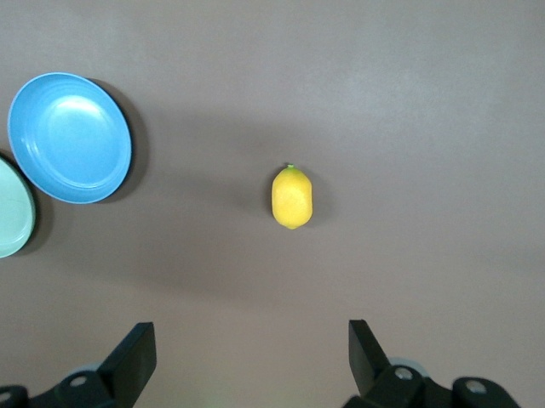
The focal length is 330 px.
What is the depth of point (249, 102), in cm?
47.7
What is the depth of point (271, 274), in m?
0.546
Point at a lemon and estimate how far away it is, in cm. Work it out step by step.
Pixel: (293, 196)
Endpoints: (292, 164), (292, 229)
Size in pixels = 229 - 164 = 65 px
True size ≈ 9.2 cm
Distance from the camera = focal length · true size / size in pixels = 330 · 9.2 / 65 = 46.7 cm
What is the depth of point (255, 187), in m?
0.509
